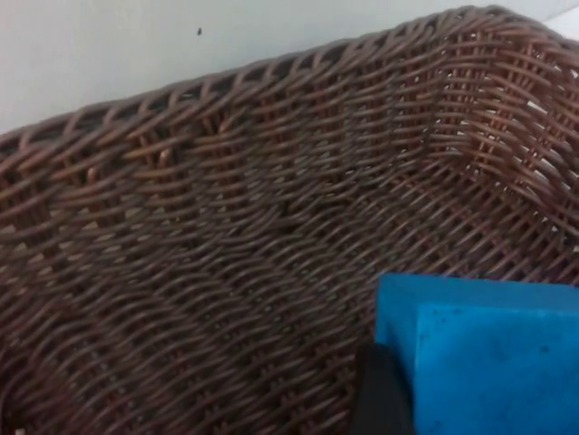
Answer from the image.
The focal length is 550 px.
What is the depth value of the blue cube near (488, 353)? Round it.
0.11 meters
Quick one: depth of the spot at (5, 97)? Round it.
0.16 meters
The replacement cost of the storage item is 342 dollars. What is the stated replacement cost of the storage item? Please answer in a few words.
342 dollars
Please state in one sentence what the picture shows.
The picture shows the interior of a brown woven basket, with a bright blue block-like object at the lower right and a pale surface beyond the rim.
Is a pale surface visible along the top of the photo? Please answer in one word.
Yes
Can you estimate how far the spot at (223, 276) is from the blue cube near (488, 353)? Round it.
0.12 meters
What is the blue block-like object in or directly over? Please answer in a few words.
A brown woven basket
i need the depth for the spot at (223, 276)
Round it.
0.21 meters
